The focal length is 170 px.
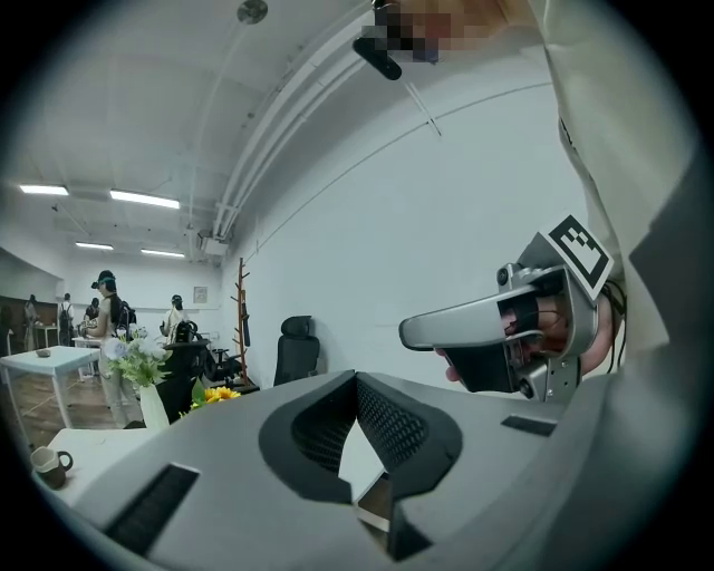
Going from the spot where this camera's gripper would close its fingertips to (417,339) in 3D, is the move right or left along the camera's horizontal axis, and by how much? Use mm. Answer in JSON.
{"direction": "right", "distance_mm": 38}

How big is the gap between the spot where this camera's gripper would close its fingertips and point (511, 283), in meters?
0.151

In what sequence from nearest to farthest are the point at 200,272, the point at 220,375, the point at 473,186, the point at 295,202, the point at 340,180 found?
the point at 473,186, the point at 340,180, the point at 295,202, the point at 220,375, the point at 200,272

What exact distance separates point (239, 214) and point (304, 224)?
3.274m

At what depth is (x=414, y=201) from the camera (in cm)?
78.7

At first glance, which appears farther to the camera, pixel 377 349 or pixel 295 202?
pixel 295 202

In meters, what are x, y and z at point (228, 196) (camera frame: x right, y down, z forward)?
(-1.805, -1.224, 1.894)

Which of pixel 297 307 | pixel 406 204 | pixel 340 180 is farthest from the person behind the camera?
pixel 297 307

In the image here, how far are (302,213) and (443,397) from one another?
65.92 inches

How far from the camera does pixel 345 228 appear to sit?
1.096m

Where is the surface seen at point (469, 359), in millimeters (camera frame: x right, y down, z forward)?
(88, 60, 109)

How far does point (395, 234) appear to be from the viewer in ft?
2.796

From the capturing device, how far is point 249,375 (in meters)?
2.442

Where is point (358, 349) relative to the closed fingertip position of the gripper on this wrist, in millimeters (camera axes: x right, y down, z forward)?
(10, 338, 835)

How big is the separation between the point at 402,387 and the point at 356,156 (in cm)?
140.8

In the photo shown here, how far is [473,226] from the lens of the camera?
0.608m

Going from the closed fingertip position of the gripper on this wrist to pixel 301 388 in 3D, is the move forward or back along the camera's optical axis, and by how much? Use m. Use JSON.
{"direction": "back", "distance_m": 0.032}

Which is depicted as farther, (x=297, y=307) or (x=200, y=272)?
(x=200, y=272)

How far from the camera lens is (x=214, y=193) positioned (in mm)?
2484

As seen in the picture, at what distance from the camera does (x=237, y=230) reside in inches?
137.06

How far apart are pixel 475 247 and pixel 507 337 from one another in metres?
0.680

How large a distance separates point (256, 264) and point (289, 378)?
6.051 feet

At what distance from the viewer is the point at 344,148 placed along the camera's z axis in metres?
1.169

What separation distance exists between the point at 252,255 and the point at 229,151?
5.700 feet

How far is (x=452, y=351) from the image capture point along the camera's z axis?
0.113 meters

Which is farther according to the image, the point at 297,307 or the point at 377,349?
the point at 297,307

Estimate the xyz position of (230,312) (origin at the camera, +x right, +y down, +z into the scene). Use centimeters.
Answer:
(-303.0, 72.5, 349.8)
